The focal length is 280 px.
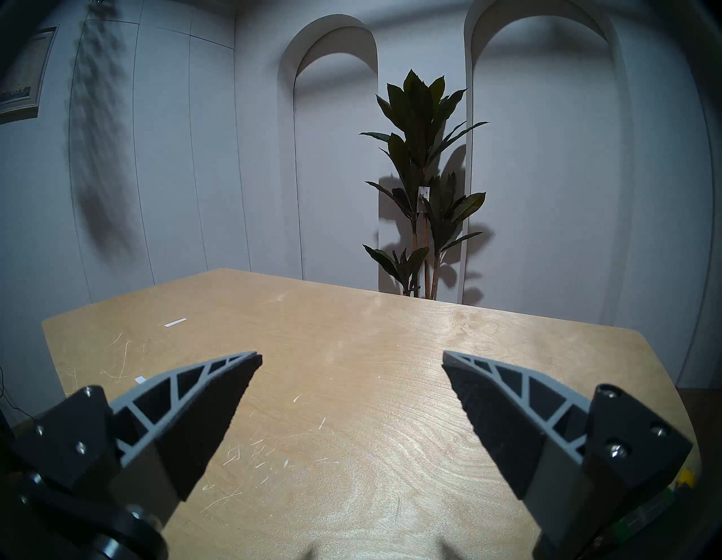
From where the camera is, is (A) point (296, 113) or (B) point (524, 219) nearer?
(B) point (524, 219)

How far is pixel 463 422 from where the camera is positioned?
0.891 ft

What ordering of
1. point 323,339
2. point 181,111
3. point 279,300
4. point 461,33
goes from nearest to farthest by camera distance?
point 323,339 < point 279,300 < point 461,33 < point 181,111

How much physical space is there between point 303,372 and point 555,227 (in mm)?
1558

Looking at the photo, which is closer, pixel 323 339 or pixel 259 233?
pixel 323 339

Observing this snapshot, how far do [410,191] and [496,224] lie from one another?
58.5 centimetres

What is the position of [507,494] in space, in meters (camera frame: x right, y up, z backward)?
(0.124, -0.175, -0.188)

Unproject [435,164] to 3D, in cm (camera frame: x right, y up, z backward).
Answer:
(42.8, 60.2, -142.0)

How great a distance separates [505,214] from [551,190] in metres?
0.265

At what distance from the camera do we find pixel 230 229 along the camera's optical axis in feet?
6.974

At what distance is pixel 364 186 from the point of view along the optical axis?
186.3 cm

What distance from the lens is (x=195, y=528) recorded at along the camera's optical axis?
16.3 cm

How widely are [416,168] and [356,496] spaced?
127.9 centimetres

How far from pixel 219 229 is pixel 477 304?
1.917 metres

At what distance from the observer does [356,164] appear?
6.084 feet

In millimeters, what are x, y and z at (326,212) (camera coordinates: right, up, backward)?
(-217, 499, -2075)

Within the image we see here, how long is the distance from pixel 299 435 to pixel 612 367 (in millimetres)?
427

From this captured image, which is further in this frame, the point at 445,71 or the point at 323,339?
the point at 445,71

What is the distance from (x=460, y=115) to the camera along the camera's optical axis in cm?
130.1

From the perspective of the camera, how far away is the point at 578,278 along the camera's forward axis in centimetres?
134.0

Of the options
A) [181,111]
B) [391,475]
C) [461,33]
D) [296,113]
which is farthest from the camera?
[296,113]

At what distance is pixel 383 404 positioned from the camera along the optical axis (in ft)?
1.010

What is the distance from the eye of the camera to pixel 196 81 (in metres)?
1.674
